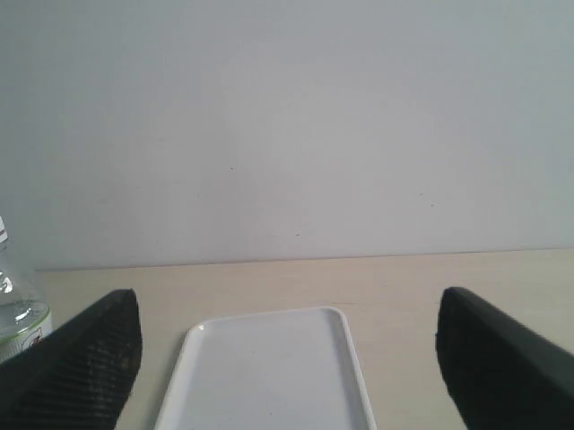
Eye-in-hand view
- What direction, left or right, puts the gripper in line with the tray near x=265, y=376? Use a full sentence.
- To line up with the tray near x=265, y=376, the gripper must shift left.
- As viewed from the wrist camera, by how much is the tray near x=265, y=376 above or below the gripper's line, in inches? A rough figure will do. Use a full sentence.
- Seen from the wrist camera, the tray near x=265, y=376 sits off the gripper axis vertically, at 10 inches down.
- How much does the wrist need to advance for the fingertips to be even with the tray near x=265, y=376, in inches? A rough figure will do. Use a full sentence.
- The remaining forward travel before the fingers are even with the tray near x=265, y=376 is 10 inches.
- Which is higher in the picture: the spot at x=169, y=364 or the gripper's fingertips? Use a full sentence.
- In the picture, the gripper's fingertips appear higher than the spot at x=169, y=364.
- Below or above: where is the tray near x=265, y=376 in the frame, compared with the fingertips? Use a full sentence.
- In the frame, the tray near x=265, y=376 is below the fingertips.
